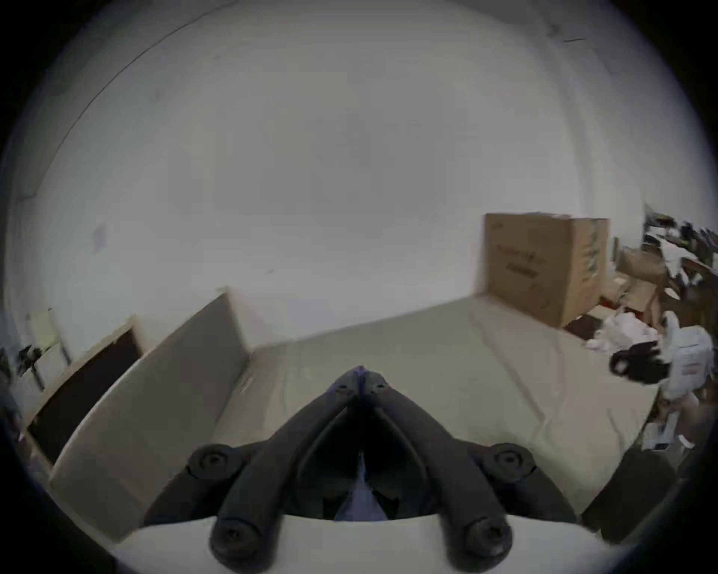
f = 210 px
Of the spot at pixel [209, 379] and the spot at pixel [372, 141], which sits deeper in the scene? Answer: the spot at pixel [372, 141]
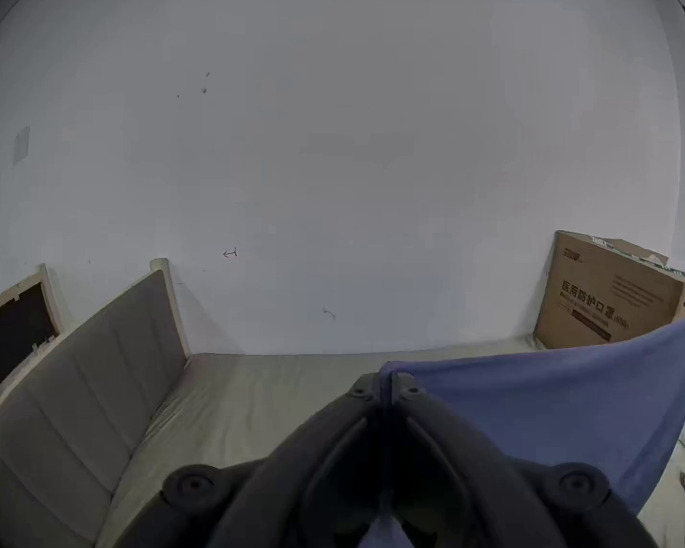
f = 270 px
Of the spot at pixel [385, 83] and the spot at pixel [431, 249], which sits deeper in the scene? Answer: the spot at pixel [431, 249]
